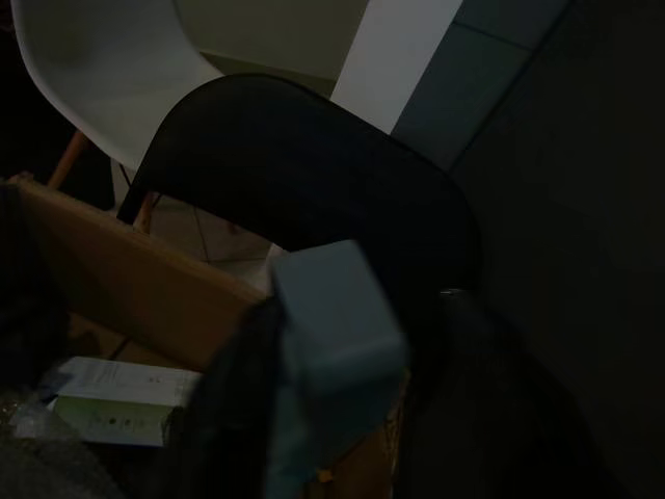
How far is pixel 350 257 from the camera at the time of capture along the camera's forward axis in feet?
0.410

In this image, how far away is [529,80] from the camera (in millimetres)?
464

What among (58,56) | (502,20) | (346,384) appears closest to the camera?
(346,384)

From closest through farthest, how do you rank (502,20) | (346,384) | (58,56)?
(346,384) < (502,20) < (58,56)

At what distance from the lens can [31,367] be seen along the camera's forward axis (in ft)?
1.399

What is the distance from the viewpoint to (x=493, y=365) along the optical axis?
0.272 feet

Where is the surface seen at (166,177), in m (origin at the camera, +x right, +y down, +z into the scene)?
(-0.199, -0.077, 0.502)

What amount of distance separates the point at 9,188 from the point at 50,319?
0.460 feet

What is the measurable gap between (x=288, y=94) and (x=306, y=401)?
44.2 centimetres

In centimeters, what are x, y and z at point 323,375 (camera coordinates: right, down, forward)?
(-0.2, 3.1, 9.8)

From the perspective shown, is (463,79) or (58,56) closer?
(463,79)

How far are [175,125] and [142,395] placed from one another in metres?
0.310

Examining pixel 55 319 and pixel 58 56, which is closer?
pixel 55 319

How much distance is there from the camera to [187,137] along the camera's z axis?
1.612 ft

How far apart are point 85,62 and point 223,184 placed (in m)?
0.600

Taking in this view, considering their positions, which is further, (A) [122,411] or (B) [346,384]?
(A) [122,411]

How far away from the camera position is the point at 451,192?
0.480 m

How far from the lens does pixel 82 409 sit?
0.442m

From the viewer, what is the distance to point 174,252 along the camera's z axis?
0.444m

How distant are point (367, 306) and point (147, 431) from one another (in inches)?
17.14

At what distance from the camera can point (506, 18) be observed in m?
0.422

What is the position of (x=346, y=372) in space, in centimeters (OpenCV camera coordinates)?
(0.3, 3.1, 10.0)
